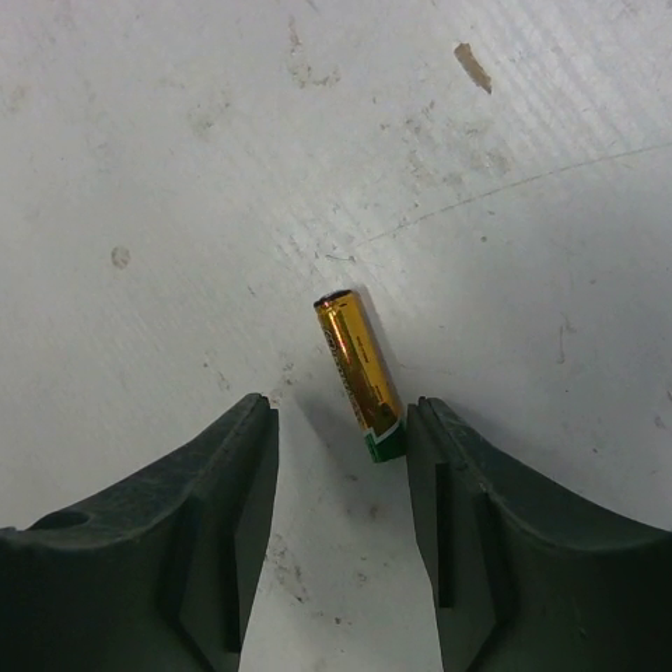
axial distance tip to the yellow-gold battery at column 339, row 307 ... 0.019 meters
